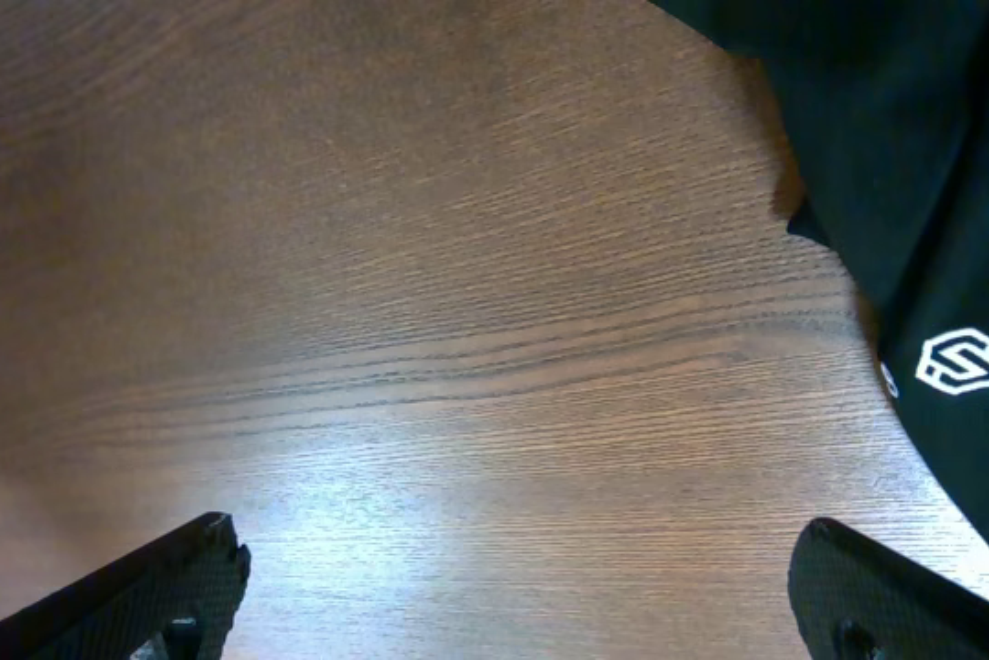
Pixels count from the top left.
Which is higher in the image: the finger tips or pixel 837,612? The finger tips are higher in the image.
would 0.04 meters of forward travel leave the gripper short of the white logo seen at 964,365 yes
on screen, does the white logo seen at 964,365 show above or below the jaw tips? The white logo seen at 964,365 appears above the jaw tips in the picture.
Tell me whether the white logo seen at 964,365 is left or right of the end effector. The white logo seen at 964,365? right.
